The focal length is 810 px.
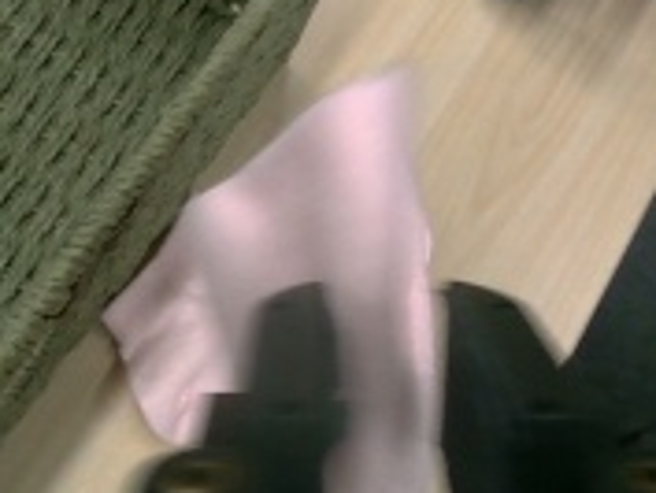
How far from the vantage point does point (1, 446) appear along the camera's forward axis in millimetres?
277

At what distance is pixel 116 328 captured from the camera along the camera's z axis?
11.62 inches

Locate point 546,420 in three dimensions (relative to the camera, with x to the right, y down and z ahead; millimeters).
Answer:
(21, 16, 75)

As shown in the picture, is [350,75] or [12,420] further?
[350,75]

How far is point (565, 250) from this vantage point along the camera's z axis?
366 mm

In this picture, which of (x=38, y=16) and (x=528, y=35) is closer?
(x=38, y=16)

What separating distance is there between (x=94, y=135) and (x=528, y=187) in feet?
0.619

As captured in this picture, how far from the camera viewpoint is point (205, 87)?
0.198m

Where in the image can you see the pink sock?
(339, 276)

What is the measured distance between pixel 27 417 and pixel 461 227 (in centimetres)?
19.2

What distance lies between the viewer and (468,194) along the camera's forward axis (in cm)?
35.6

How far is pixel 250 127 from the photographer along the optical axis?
32.9cm

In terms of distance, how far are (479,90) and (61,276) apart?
24.1 cm

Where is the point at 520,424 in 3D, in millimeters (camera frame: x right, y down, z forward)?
(18, 17, 75)

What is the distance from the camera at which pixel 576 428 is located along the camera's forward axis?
0.247 ft

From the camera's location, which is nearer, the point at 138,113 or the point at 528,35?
the point at 138,113

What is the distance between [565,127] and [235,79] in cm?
19.9

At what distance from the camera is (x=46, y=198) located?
0.963ft
